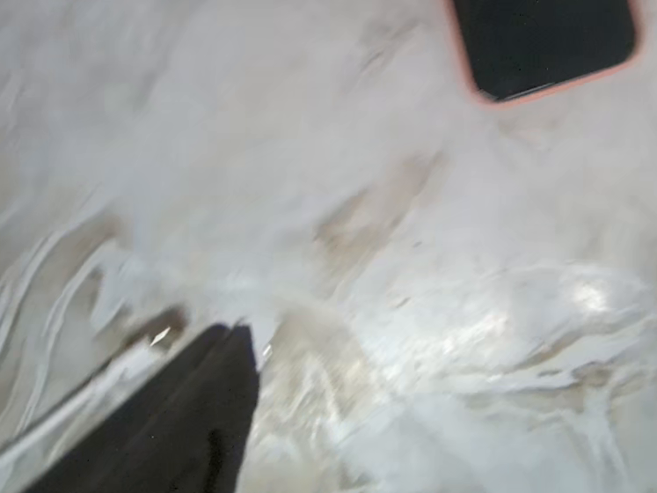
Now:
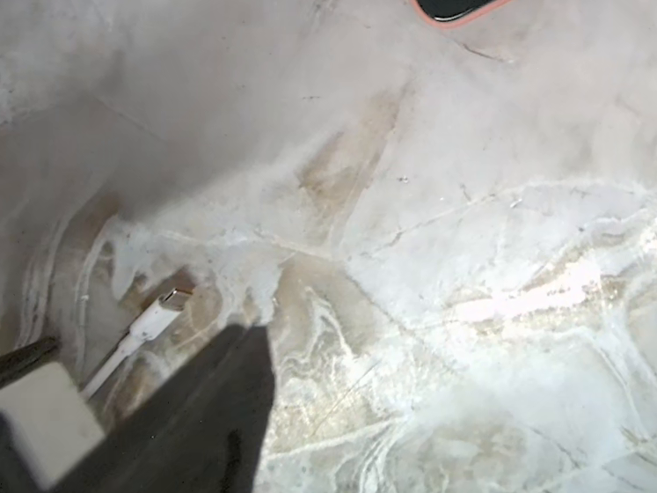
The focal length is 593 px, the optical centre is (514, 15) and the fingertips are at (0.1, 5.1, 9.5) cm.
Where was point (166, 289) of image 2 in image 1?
[154, 329]
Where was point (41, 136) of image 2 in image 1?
[45, 146]
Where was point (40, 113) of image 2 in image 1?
[48, 121]
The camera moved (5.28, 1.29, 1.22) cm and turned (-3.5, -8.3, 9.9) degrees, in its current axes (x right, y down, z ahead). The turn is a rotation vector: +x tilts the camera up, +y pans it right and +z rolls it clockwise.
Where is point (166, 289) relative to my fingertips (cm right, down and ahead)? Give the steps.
Same point in image 1: (154, 329)
Lens distortion: small
Without the rotation = (154, 329) rotated by (3.5, 8.3, -9.9) degrees = (320, 310)
Parallax in x = 320 − 166 = 154 px
Pixels from centre = 320 − 514 = -194 px
Depth = (focal length × move right − pixels from centre × move ahead) ÷ parallax = (593 × 5.28 − (-194) × 1.22) ÷ 154 = (3131.04 − (-236.68)) ÷ 154 = 3367.72 ÷ 154 = 21.9 cm
Right of the camera ≈ -12.9 cm
Down from the camera ≈ 9.5 cm
From the fingertips = (right, down, depth) − fingertips = (-12.9, 9.5, 21.9) − (0.1, 5.1, 9.5) = (-13.0, 4.4, 12.4) cm
Would closing now pinch that exact spot? no
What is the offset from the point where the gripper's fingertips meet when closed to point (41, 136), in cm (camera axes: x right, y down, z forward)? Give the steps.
Same point in image 1: (45, 146)
Lens distortion: small
Without the rotation = (45, 146) rotated by (3.5, 8.3, -9.9) degrees = (198, 162)
Parallax in x = 198 − 41 = 157 px
Pixels from centre = 198 − 514 = -316 px
Depth = (focal length × move right − pixels from centre × move ahead) ÷ parallax = (593 × 5.28 − (-316) × 1.22) ÷ 157 = (3131.04 − (-385.52)) ÷ 157 = 3516.56 ÷ 157 = 22.4 cm
Right of the camera ≈ -17.9 cm
Down from the camera ≈ 4.2 cm
From the fingertips = (right, down, depth) − fingertips = (-17.9, 4.2, 22.4) − (0.1, 5.1, 9.5) = (-18.0, -0.9, 12.9) cm
Would closing now pinch that exact spot? no
